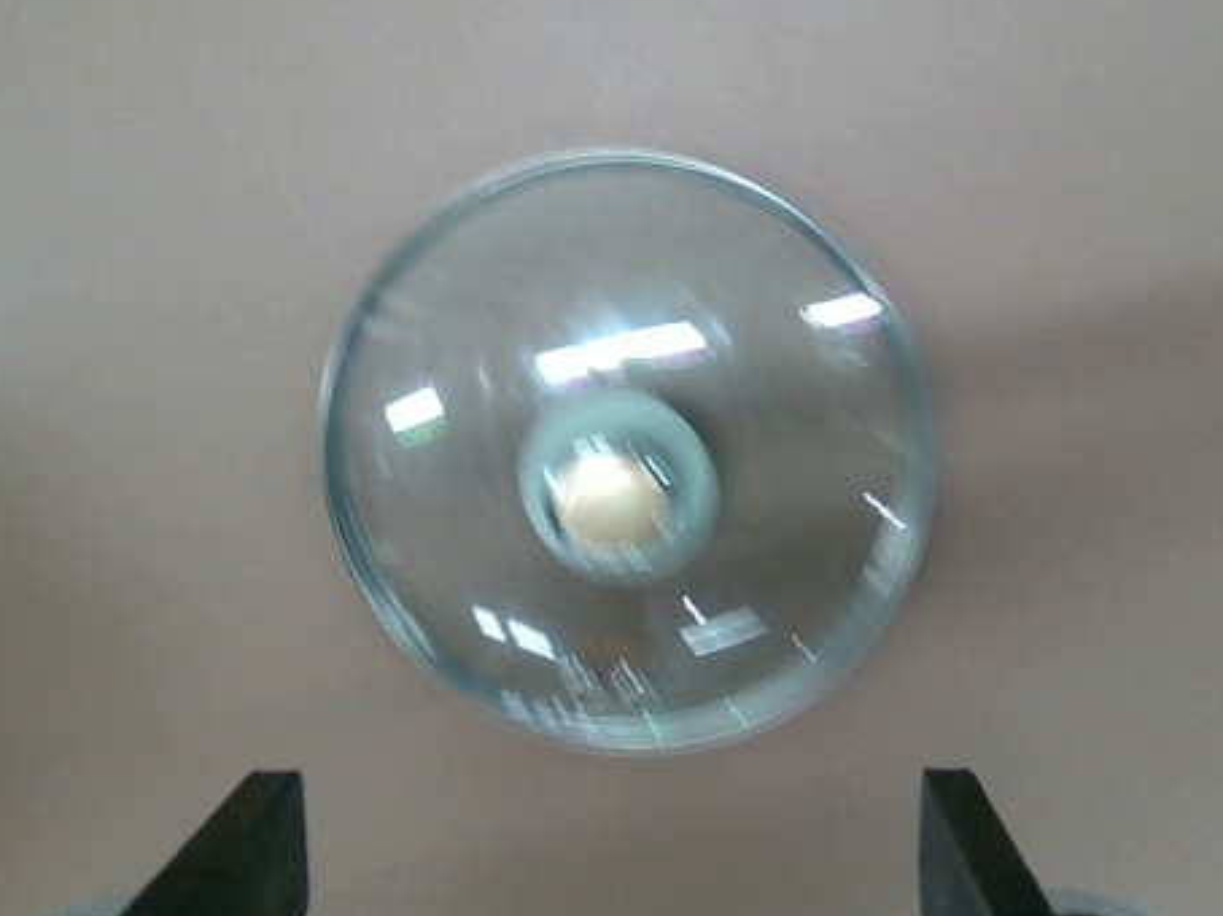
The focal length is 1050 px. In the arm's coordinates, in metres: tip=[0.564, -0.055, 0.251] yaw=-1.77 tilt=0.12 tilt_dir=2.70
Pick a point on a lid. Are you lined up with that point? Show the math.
Lid: pixel (626, 448)
Going straight down, the gripper lands at: (672, 435)
Error right in the picture ≈ -0.017 m
Error up in the picture ≈ -0.002 m
Picture right, in the arm's axes = (cos(yaw), sin(yaw)) = (cos(-1.77), sin(-1.77)) = (-0.198, -0.980)
Picture up, in the arm's axes = (-sin(yaw), cos(yaw)) = (0.980, -0.198)
Move = error right × picture right + error up × picture up = -0.017 × (-0.198, -0.980) + (-0.002) × (0.980, -0.198) = (0.001, 0.017) m
New position = tip + move = (0.564, -0.055) + (0.001, 0.017) = (0.565, -0.038) m
Length of the move = √(0.001² + 0.017²) = 0.017 m
Lined up (within 0.02 m)? 0.017 < 0.02, so yes
